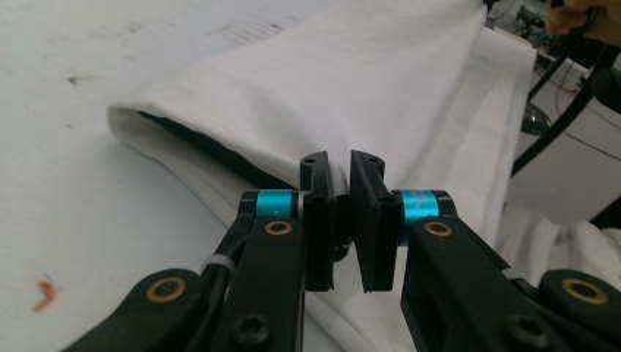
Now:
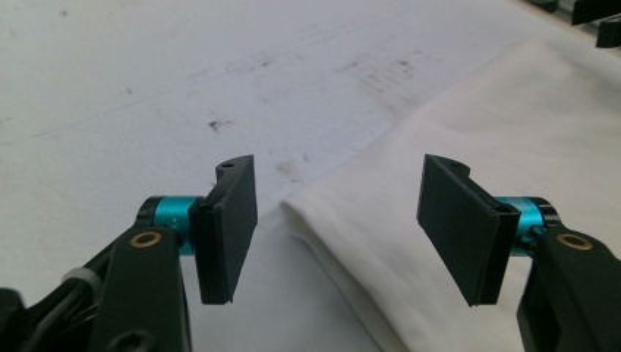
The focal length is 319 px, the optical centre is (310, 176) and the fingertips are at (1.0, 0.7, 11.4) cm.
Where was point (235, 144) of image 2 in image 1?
[96, 94]
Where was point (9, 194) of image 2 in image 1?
out of view
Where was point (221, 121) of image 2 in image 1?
[82, 76]
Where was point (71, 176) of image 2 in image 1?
out of view
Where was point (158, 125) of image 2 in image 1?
[7, 82]
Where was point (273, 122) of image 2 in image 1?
[138, 75]
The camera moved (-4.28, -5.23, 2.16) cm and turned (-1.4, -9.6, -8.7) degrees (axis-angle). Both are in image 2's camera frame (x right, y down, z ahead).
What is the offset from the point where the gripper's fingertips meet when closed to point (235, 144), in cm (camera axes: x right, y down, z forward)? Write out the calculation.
Same point in image 1: (96, 94)
Lens distortion: small
Corrected for the turn = (96, 94) rotated by (1.4, 9.6, 8.7) degrees = (179, 68)
Parallax in y = 68 − 144 = -76 px
Pixels from centre = 68 − 176 = -108 px
Depth = (focal length × move down − pixels from centre × move ahead) ÷ parallax = (319 × (-5.23) − (-108) × 2.16) ÷ (-76) = (-1668.37 − (-233.28)) ÷ (-76) = -1435.09 ÷ (-76) = 18.9 cm
Right of the camera = (x − centre x) × depth ÷ focal length = (235 − 310) × 18.9 ÷ 319 = -4.4 cm
Down from the camera = (y − centre y) × depth ÷ focal length = (144 − 176) × 18.9 ÷ 319 = -1.9 cm
Offset = (right, down, depth) − fingertips = (-4.4, -1.9, 18.9) − (1.0, 0.7, 11.4) = (-5.4, -2.6, 7.5) cm
Between the fingers? no
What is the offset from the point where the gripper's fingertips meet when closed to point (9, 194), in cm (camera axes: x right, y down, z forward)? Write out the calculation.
Same point in image 1: out of view, so can't triangulate
Estimated depth ≈ 14.2 cm
Right of the camera = (x − centre x) × depth ÷ focal length = (9 − 310) × 14.2 ÷ 319 = -13.4 cm
Down from the camera = (y − centre y) × depth ÷ focal length = (194 − 176) × 14.2 ÷ 319 = 0.8 cm
Offset = (right, down, depth) − fingertips = (-13.4, 0.8, 14.2) − (1.0, 0.7, 11.4) = (-14.4, 0.1, 2.8) cm
Between the fingers? no
